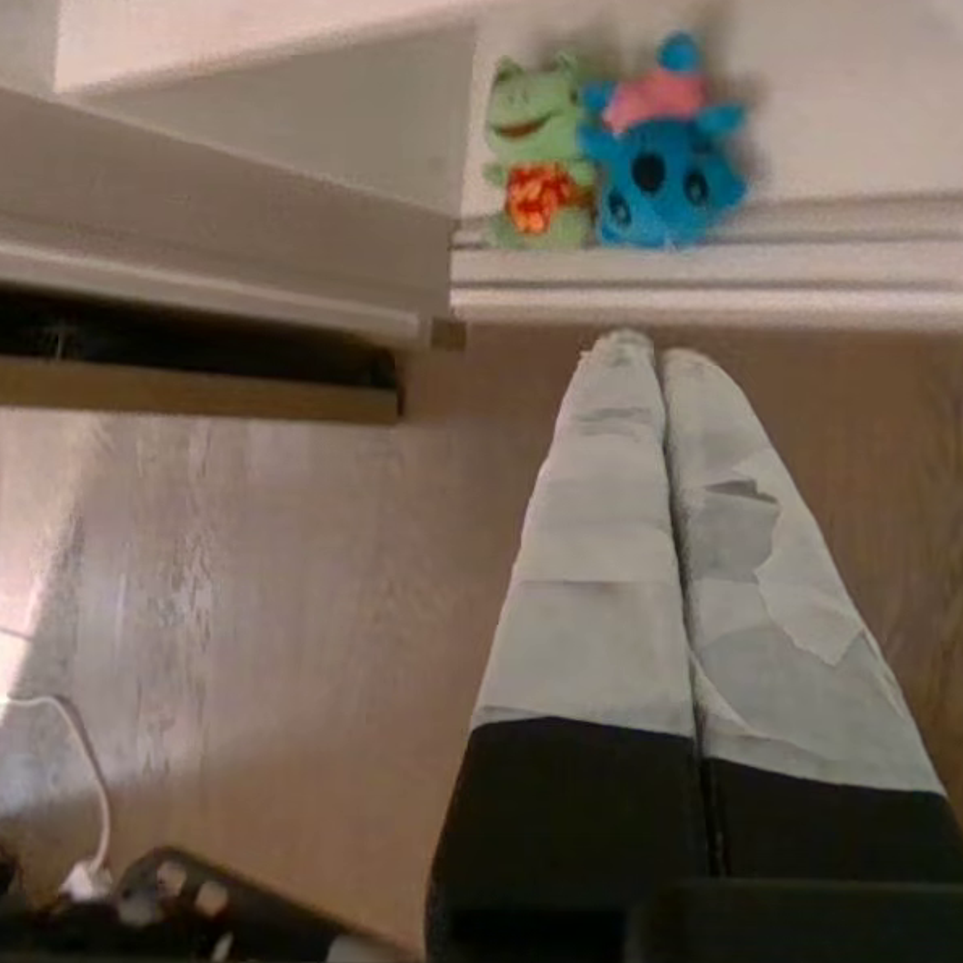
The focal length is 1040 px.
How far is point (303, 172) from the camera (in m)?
0.95
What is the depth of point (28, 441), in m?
1.81
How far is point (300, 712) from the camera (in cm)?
136.4
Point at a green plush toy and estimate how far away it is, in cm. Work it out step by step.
Location: (539, 165)
Edge pixels: (539, 72), (539, 248)
Size in the image = 248 - 72 = 176 px
Real size ~ 16.2 cm
Distance from the camera = focal length * real size / size in the image = 1040 * 16.2 / 176 = 95.7 cm
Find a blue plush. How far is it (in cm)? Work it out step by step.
Location: (669, 177)
Edge pixels: (600, 192), (734, 169)
Size in the image = sqrt((734 - 600)**2 + (192 - 169)**2) = 136 px
Real size ~ 11.6 cm
Distance from the camera = focal length * real size / size in the image = 1040 * 11.6 / 136 = 88.7 cm
